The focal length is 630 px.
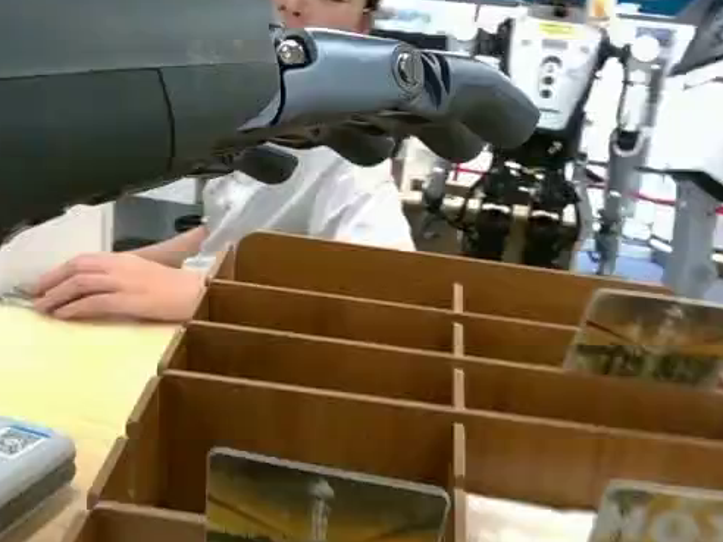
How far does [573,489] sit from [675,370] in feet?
0.165

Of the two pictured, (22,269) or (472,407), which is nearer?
(472,407)

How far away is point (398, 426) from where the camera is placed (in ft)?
0.646

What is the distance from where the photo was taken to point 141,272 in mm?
557

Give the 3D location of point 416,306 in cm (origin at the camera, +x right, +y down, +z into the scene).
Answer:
(2.3, 1.5, 25.8)

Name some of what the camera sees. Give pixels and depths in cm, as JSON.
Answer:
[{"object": "box", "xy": [357, 344], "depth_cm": 21.7}]

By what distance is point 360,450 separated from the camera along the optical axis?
0.658 ft

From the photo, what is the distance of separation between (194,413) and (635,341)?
0.468 feet

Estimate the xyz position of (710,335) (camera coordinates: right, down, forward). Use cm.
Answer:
(10.6, 2.0, 18.7)

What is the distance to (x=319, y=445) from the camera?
0.202 metres

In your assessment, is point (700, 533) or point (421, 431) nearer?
point (700, 533)

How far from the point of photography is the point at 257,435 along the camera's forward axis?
20.3 centimetres

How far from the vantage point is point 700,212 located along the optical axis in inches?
108.89

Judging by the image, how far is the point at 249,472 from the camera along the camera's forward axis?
0.427 feet

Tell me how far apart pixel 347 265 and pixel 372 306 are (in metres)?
0.032

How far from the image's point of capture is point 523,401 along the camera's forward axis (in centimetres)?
20.9

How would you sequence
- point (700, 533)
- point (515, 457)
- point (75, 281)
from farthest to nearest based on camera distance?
point (75, 281) > point (515, 457) > point (700, 533)
